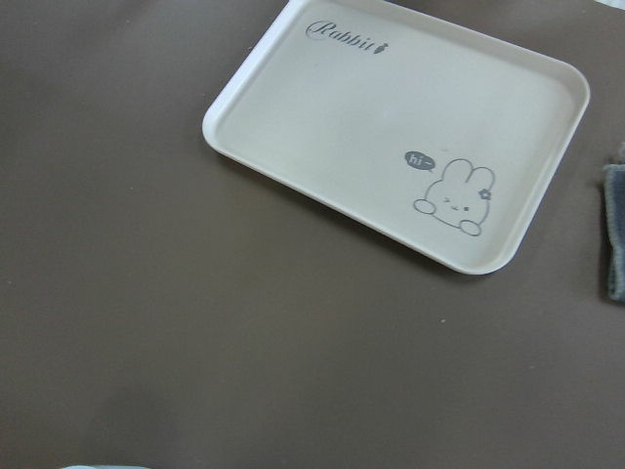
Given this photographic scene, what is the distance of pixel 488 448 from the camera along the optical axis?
12.63 inches

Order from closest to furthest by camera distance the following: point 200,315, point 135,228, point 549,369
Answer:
point 549,369, point 200,315, point 135,228

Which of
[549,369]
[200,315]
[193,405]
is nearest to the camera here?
[549,369]

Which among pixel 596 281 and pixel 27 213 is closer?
pixel 596 281

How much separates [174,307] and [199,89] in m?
0.23

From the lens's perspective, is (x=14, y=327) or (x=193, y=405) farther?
(x=14, y=327)

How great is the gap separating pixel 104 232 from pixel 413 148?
0.974ft

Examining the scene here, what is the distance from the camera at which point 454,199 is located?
387mm

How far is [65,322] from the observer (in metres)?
0.40

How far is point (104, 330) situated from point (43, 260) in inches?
3.85

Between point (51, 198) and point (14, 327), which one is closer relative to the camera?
point (14, 327)

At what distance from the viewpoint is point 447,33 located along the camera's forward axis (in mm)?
444

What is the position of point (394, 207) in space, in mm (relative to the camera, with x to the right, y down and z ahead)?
(70, -22, 392)

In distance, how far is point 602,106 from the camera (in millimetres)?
402

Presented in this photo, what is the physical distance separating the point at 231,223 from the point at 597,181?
1.035 ft

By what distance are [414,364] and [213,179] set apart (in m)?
0.24

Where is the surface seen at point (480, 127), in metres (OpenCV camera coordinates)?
(0.151, -0.095, 0.408)

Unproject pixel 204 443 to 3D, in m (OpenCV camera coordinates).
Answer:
(-0.084, 0.161, 0.346)

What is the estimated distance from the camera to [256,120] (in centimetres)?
44.3

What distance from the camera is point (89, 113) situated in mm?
475

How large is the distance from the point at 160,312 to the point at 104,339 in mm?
53

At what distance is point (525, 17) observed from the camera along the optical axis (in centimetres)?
44.5

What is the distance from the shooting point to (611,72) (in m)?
0.41
